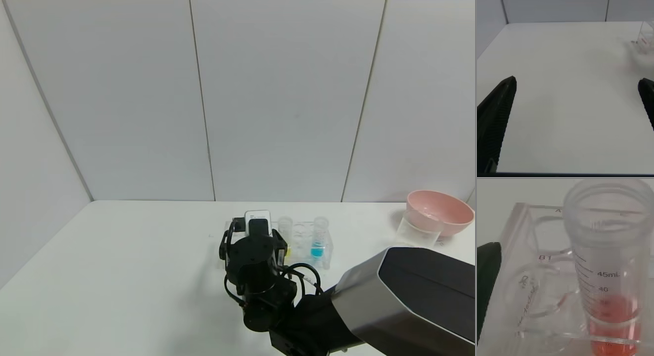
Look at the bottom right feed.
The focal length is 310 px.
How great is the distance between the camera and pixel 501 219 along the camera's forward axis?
0.292 metres

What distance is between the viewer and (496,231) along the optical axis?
0.284 m

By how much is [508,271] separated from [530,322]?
0.054m

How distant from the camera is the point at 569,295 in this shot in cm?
22.4

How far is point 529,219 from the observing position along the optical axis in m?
0.290

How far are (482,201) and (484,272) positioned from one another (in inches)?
8.78

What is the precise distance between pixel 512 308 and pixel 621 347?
8.8 centimetres

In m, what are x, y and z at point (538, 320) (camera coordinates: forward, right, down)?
(0.215, -0.018, 0.037)

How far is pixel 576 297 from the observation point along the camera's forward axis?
0.728ft

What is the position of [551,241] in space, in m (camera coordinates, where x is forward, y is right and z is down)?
(0.267, -0.011, -0.022)

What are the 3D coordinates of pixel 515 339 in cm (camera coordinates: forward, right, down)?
(20.9, -3.3, 4.9)

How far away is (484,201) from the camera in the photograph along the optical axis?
0.312 meters

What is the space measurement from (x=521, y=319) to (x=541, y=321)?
15 mm

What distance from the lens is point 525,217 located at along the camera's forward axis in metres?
0.291

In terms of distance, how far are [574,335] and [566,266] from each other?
0.064 meters

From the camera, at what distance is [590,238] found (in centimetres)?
11.2

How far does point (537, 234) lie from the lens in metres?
0.276
